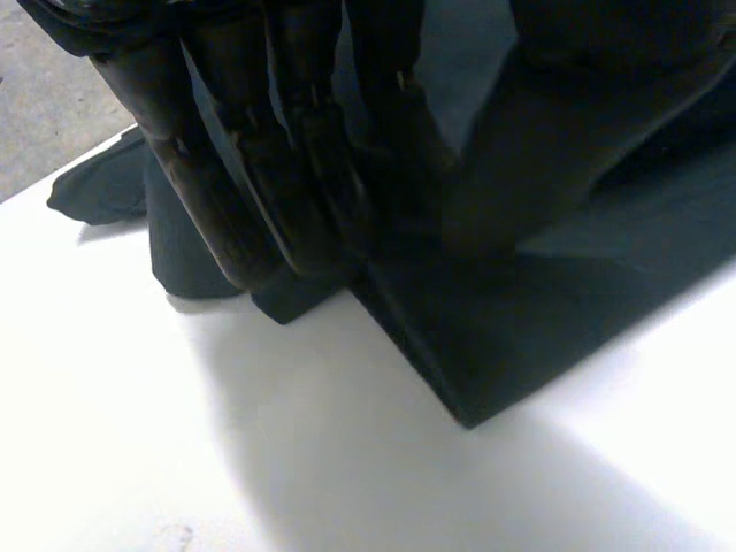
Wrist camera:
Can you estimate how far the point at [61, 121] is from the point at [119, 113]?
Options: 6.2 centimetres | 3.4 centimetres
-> 6.2 centimetres
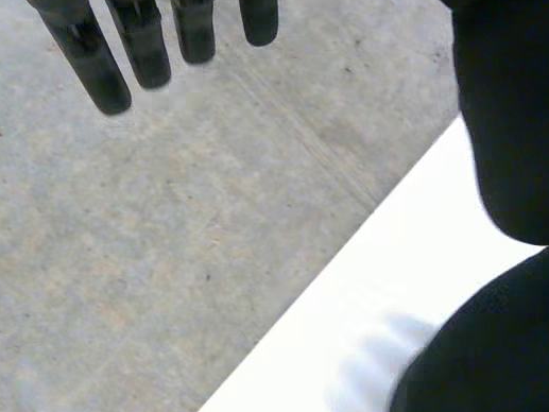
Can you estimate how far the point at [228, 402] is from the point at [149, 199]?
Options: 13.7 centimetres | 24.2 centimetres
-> 24.2 centimetres
